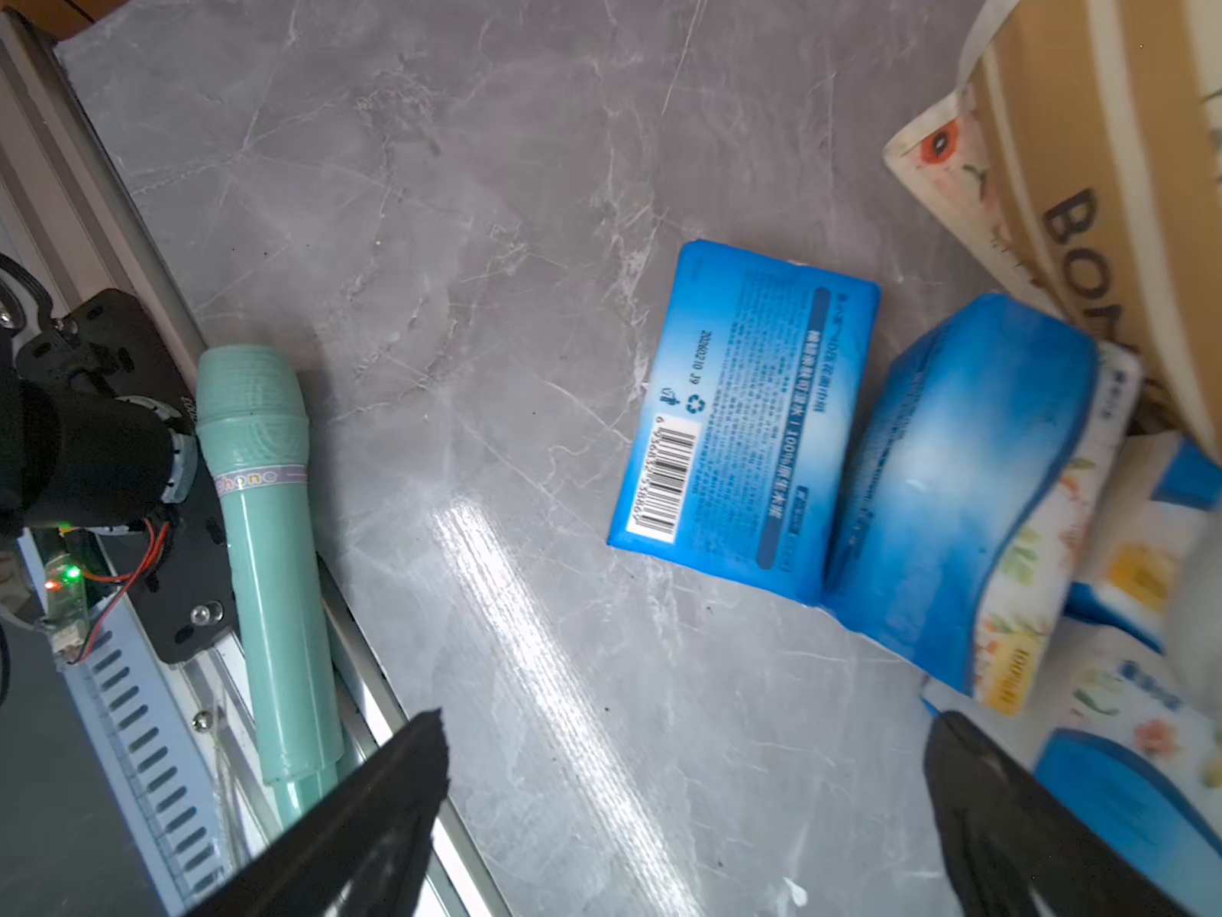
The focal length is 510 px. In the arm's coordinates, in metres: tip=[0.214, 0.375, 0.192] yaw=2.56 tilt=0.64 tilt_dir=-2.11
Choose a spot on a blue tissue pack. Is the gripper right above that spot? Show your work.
Blue tissue pack: pixel (726, 504)
Where the gripper would land: (702, 617)
Offset right in the picture ~ 0.010 m
Offset up in the picture ~ 0.050 m
Picture right, in the arm's axes = (cos(yaw), sin(yaw)) = (cos(2.56), sin(2.56)) = (-0.836, 0.549)
Picture up, in the arm's axes = (-sin(yaw), cos(yaw)) = (-0.549, -0.836)
Move = offset right * picture right + offset up * picture up = 0.010 * (-0.836, 0.549) + 0.050 * (-0.549, -0.836) = (-0.036, -0.036) m
Goal = tip + move = (0.214, 0.375) + (-0.036, -0.036) = (0.178, 0.339) m
Distance to move = sqrt((-0.036)**2 + (-0.036)**2) = 0.051 m
Lined up (within 0.02 m)? 0.051 >= 0.02, so no
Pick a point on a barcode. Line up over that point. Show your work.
Barcode: pixel (654, 517)
Where the gripper would land: (702, 617)
Offset right in the picture ~ -0.017 m
Offset up in the picture ~ 0.045 m
Picture right, in the arm's axes = (cos(yaw), sin(yaw)) = (cos(2.56), sin(2.56)) = (-0.836, 0.549)
Picture up, in the arm's axes = (-sin(yaw), cos(yaw)) = (-0.549, -0.836)
Move = offset right * picture right + offset up * picture up = -0.017 * (-0.836, 0.549) + 0.045 * (-0.549, -0.836) = (-0.010, -0.047) m
Goal = tip + move = (0.214, 0.375) + (-0.010, -0.047) = (0.204, 0.328) m
Distance to move = sqrt((-0.010)**2 + (-0.047)**2) = 0.048 m
Lined up already (within 0.02 m)? 0.048 >= 0.02, so no
